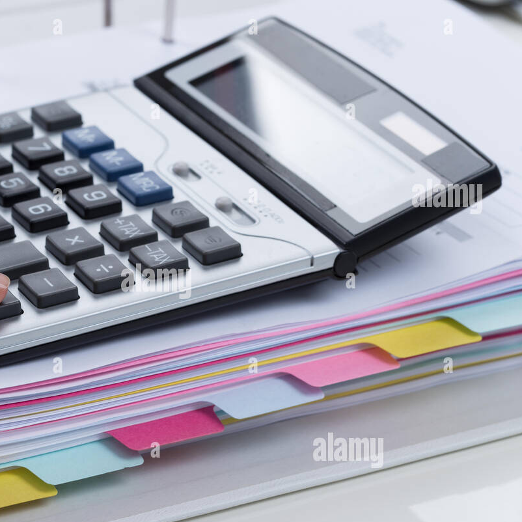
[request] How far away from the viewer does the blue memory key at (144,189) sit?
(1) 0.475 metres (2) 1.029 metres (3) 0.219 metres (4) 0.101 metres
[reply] 1
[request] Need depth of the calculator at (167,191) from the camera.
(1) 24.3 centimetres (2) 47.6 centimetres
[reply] 2
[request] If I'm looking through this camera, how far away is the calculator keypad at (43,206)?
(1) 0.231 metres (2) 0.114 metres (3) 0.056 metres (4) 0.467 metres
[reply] 4
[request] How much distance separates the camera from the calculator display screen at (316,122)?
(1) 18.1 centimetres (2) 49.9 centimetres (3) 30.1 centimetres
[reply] 2
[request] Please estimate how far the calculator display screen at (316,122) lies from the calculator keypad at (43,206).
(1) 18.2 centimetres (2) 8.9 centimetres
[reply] 2
